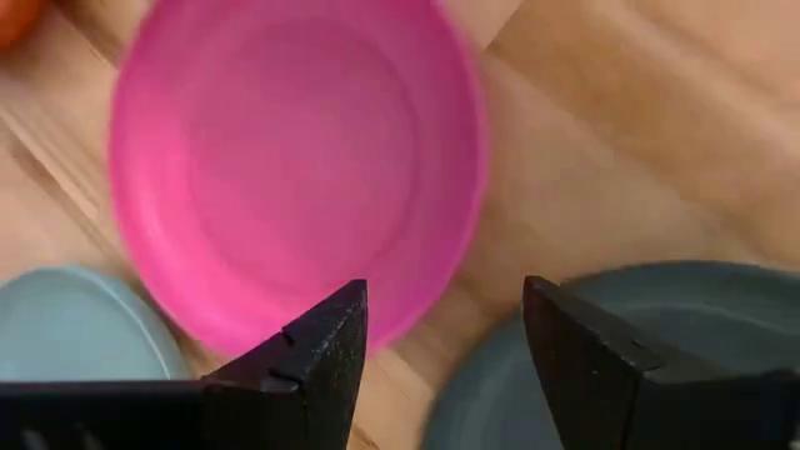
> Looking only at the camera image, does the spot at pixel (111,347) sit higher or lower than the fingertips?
The spot at pixel (111,347) is lower in the camera image.
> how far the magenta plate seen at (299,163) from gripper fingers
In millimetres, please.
My estimate: 127 millimetres.
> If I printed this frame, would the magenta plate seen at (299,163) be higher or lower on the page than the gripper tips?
In the frame, the magenta plate seen at (299,163) appears higher than the gripper tips.
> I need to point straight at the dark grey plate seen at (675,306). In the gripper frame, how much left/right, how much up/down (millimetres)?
The alignment correction needed for the dark grey plate seen at (675,306) in the tool frame is 88 millimetres to the right and 24 millimetres down.
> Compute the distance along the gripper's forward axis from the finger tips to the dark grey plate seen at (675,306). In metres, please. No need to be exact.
The dark grey plate seen at (675,306) is 0.03 metres ahead.
